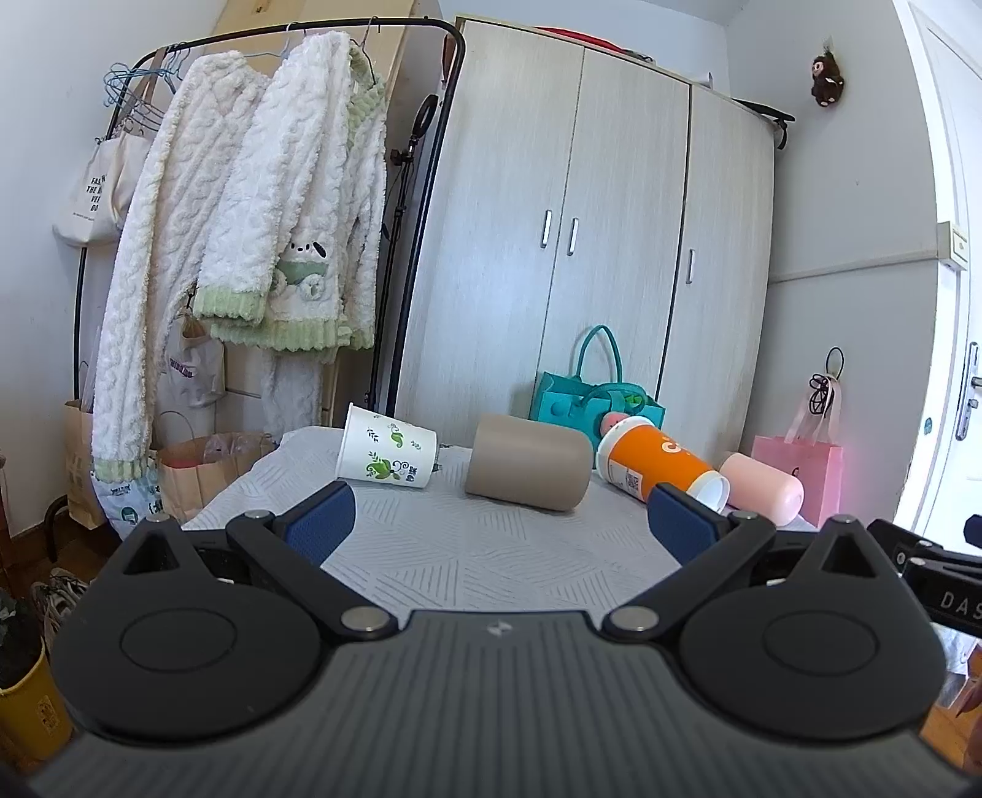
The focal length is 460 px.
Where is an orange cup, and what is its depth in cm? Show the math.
Position in the image: (636, 455)
Endpoints: (642, 500), (682, 447)
Size in the image = √((682 - 642)² + (500 - 447)²) = 66 px
True size ≈ 6.6 cm
Distance = focal length · true size / size in the image = 460 · 6.6 / 66 = 46.0 cm
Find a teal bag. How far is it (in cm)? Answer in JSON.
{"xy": [571, 402], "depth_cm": 95.8}
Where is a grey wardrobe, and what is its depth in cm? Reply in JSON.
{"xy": [601, 189], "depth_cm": 110.9}
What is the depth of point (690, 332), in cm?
119.7
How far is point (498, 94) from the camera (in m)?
1.03
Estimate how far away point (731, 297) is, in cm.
120.6
